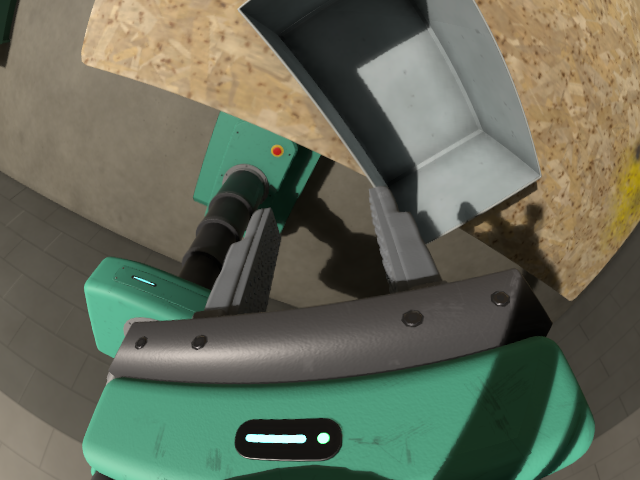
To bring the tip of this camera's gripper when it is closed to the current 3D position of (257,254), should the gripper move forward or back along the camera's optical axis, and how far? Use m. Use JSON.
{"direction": "back", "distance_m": 0.034}

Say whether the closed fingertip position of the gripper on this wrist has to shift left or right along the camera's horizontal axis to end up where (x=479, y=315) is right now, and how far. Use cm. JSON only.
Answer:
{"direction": "right", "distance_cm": 3.2}

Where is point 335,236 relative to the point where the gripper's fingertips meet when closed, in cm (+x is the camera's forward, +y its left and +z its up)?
(142.1, -8.2, 0.5)

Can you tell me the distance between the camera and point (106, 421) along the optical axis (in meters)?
0.046

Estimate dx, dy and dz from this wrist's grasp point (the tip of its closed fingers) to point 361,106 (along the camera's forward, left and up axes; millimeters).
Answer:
(202, -53, 162)

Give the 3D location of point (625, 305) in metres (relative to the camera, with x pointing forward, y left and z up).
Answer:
(1.429, -2.545, -0.546)

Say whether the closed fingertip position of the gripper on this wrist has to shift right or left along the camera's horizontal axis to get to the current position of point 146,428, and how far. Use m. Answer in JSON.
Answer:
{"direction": "left", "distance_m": 0.038}

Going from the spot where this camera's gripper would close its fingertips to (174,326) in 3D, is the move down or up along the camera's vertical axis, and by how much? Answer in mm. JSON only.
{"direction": "down", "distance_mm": 37}

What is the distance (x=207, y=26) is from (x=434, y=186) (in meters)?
0.368

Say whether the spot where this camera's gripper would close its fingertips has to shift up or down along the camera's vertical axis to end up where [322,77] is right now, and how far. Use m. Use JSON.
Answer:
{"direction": "up", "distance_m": 0.193}

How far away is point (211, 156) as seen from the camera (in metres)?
1.183

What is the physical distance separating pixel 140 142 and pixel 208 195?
0.500 m

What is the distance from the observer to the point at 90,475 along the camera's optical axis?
0.603 meters

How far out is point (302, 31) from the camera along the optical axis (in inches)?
11.71

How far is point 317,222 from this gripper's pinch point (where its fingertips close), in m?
1.374

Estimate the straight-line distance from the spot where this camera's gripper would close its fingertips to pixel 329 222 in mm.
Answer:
1374

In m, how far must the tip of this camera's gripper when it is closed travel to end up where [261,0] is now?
0.201

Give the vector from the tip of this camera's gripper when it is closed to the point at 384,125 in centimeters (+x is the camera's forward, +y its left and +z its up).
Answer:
(21.5, -8.5, 14.1)

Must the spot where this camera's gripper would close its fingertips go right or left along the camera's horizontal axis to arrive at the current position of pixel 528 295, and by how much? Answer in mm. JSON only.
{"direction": "right", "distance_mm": 45}

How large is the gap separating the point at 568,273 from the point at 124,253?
2045mm
